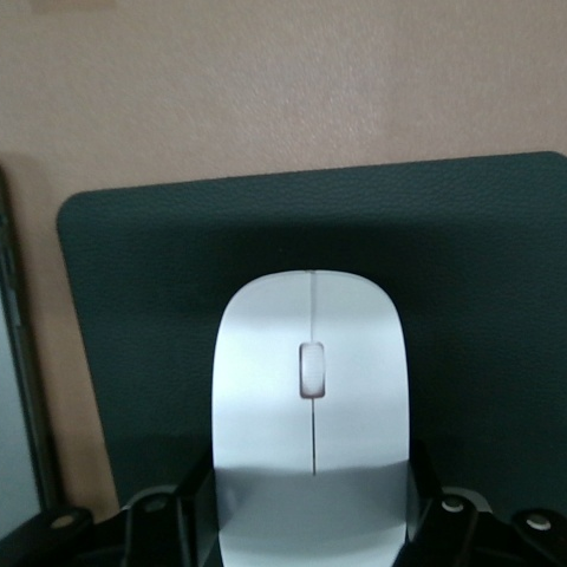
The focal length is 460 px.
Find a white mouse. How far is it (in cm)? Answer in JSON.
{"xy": [312, 378], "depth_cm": 12.9}
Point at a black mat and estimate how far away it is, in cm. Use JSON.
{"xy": [483, 295], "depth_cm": 14.8}
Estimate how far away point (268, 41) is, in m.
0.131
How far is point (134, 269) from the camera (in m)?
0.143
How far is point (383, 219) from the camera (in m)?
0.142
